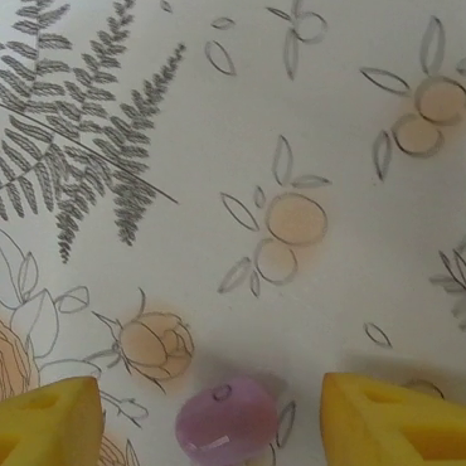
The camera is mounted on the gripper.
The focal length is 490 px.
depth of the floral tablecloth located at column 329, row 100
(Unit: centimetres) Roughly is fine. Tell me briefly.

Approximately 10 cm.

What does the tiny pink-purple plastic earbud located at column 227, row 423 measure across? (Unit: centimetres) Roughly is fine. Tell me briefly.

Something like 2 cm.

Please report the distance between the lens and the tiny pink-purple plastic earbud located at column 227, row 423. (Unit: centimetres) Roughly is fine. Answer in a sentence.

Its depth is about 10 cm.

